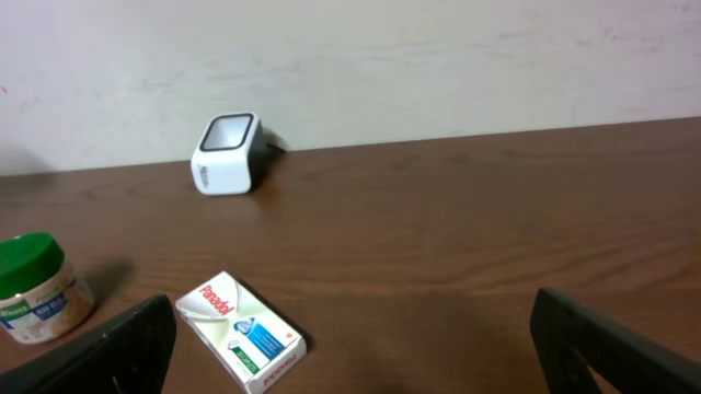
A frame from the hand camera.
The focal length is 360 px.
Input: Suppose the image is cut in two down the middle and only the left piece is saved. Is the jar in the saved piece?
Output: yes
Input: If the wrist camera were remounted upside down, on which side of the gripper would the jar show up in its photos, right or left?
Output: right
